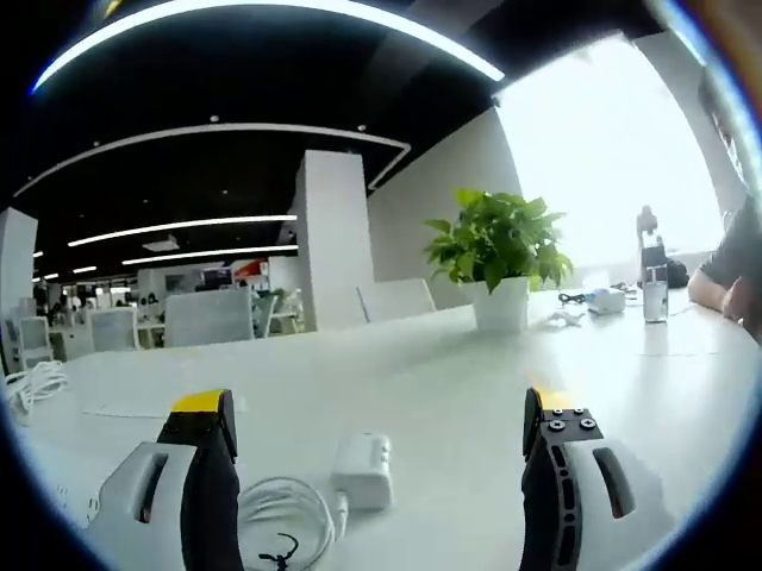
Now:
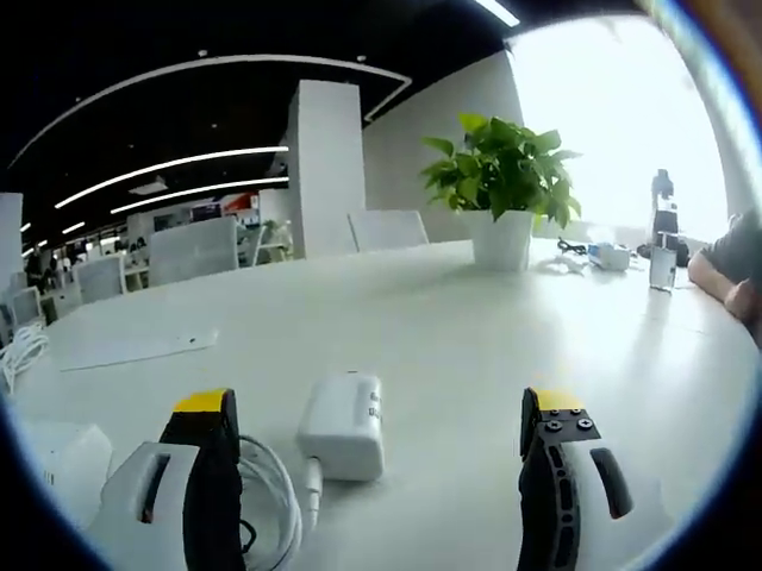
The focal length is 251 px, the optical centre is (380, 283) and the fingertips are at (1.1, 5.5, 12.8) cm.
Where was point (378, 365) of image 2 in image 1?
[389, 428]
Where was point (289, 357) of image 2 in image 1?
[314, 423]
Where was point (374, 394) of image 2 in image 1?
[384, 448]
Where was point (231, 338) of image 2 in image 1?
[256, 405]
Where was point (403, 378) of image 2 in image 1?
[409, 438]
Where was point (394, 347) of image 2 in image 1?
[402, 413]
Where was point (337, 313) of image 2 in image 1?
[352, 385]
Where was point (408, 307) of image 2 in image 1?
[415, 377]
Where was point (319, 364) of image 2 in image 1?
[340, 429]
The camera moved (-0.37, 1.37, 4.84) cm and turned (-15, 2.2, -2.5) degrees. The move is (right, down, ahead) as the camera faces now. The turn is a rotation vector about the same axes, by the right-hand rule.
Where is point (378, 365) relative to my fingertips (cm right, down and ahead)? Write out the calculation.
In image 1: (389, 428)
Lens distortion: too large to triangulate
Estimated depth ~ 19.7 cm
Right of the camera ~ -0.2 cm
Down from the camera ~ 6.7 cm
Offset = (right, down, depth) - fingertips = (-0.2, 6.7, 19.7) - (1.1, 5.5, 12.8) = (-1.3, 1.2, 6.9) cm
Between the fingers? no
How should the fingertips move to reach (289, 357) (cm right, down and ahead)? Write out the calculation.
In image 1: (314, 423)
Lens distortion: too large to triangulate
Estimated depth ~ 21.3 cm
Right of the camera ~ -8.3 cm
Down from the camera ~ 6.8 cm
Offset = (right, down, depth) - fingertips = (-8.3, 6.8, 21.3) - (1.1, 5.5, 12.8) = (-9.4, 1.3, 8.5) cm
Between the fingers? no
